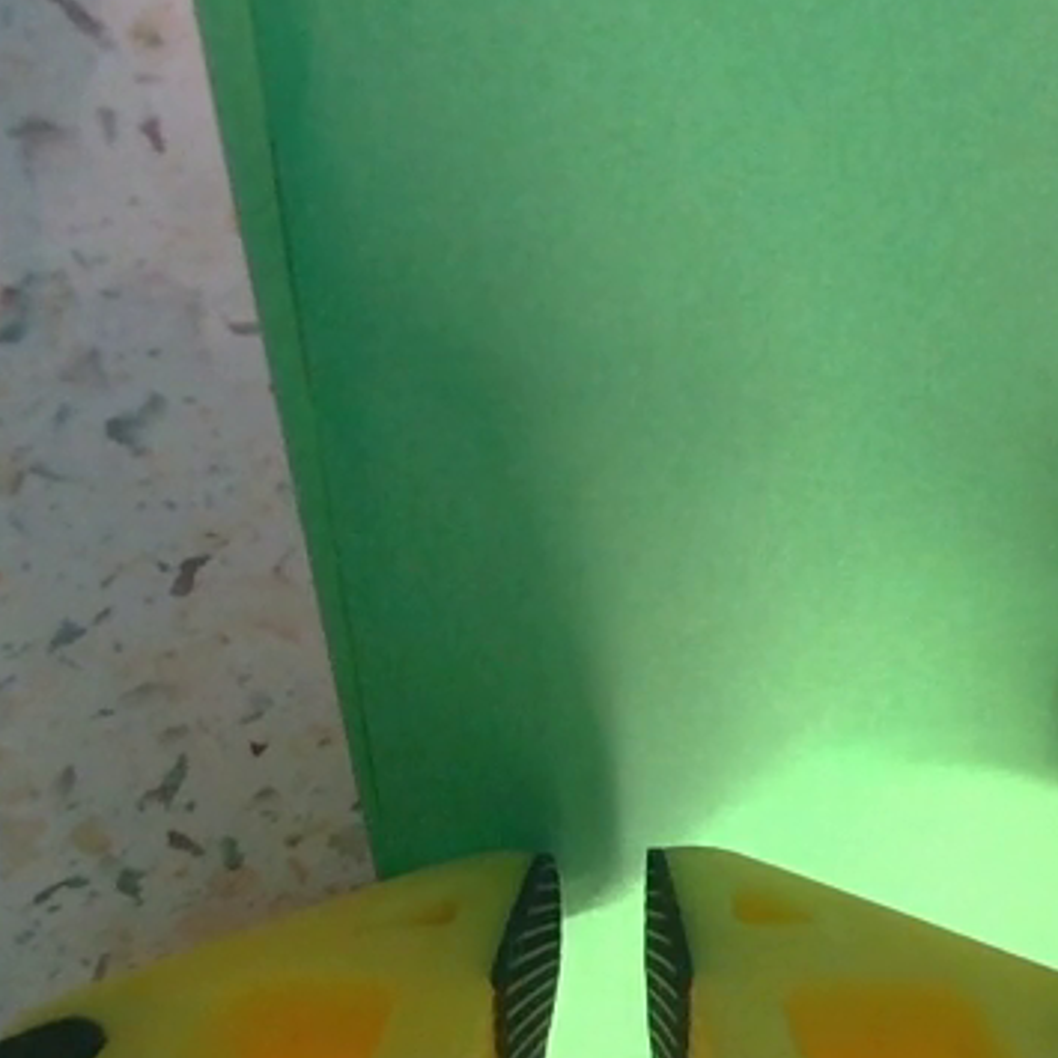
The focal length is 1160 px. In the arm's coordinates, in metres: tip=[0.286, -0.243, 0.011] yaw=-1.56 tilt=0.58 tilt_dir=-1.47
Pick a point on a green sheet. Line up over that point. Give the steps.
Green sheet: pixel (824, 201)
Going straight down, the gripper lands at: (586, 896)
Gap right in the image ≈ 0.019 m
Gap up in the image ≈ 0.054 m
Image right, in the arm's axes = (cos(yaw), sin(yaw)) = (cos(-1.56), sin(-1.56)) = (0.011, -1.000)
Image up, in the arm's axes = (-sin(yaw), cos(yaw)) = (1.000, 0.011)
Move = gap right × image right + gap up × image up = 0.019 × (0.011, -1.000) + 0.054 × (1.000, 0.011) = (0.054, -0.018) m
Goal = tip + move = (0.286, -0.243) + (0.054, -0.018) = (0.340, -0.261) m
Length of the move = √(0.054² + (-0.018)²) = 0.057 m
Lined up before the move (within 0.02 m)? 0.057 ≥ 0.02, so no
